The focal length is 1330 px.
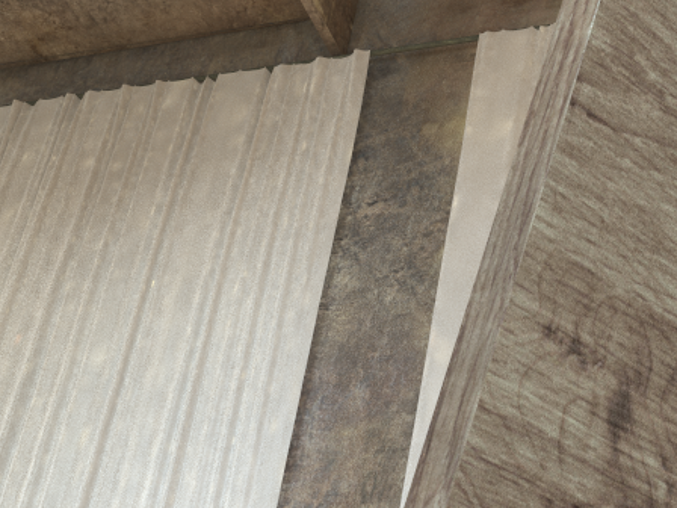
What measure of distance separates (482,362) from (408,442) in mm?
8901

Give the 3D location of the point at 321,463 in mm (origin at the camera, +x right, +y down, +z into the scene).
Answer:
(-122, 1493, 9413)

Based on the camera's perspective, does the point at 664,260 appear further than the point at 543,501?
Yes

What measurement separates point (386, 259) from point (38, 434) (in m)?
3.03

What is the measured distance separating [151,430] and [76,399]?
0.79 meters

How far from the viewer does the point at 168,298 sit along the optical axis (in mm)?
10714

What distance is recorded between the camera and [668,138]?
1.59 ft

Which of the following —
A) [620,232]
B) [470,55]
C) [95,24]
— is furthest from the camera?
[95,24]

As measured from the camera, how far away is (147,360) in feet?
34.2

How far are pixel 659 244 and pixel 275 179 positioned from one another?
1059 cm

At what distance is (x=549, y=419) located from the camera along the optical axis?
0.44 metres

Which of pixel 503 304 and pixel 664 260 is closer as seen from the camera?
pixel 503 304

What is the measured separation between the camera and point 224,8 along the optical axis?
12.4m

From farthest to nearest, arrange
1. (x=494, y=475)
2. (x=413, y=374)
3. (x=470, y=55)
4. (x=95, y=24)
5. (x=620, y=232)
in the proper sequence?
(x=95, y=24), (x=470, y=55), (x=413, y=374), (x=620, y=232), (x=494, y=475)

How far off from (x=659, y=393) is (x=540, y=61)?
1043 cm

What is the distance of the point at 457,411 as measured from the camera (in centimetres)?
43

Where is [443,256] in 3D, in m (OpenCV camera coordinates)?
(0.78, 0.02, 9.87)

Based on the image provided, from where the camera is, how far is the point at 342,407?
9.63 m

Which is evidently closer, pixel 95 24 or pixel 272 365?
pixel 272 365

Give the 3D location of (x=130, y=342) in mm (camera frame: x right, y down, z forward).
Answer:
(-1631, 704, 10563)

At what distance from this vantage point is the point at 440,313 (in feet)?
31.4

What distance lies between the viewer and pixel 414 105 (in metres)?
11.1

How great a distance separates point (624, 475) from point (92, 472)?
9.80 meters
